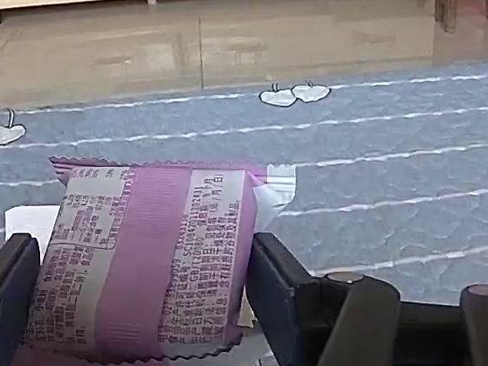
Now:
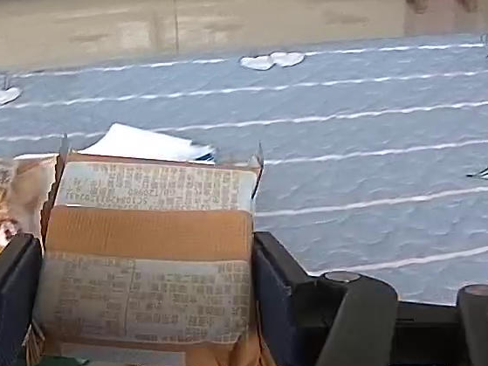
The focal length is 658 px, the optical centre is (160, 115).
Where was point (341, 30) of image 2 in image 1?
[371, 50]
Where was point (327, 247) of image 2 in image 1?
hidden
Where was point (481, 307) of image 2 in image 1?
on the gripper
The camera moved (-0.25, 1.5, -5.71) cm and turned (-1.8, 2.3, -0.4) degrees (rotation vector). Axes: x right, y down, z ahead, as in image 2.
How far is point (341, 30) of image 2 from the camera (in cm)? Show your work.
In image 1: (371, 50)
Lens distortion: too large to triangulate
Depth by eye ≈ 208.9 cm
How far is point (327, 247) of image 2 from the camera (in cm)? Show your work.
In image 1: hidden, so can't triangulate
Depth by eye ≈ 39.9 cm
